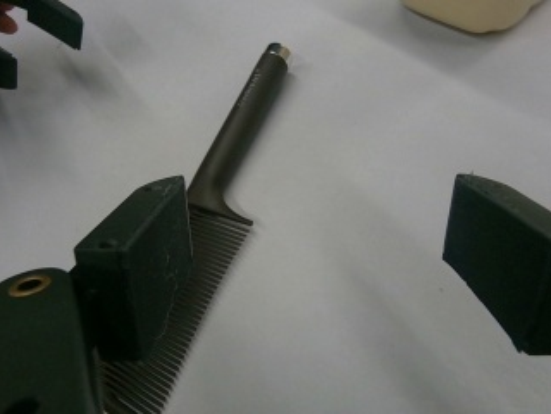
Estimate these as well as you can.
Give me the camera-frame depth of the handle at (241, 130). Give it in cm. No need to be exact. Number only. 22
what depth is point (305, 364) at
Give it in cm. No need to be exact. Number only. 16
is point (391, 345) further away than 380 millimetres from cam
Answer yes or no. No.
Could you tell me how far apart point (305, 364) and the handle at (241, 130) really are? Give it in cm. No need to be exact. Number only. 13
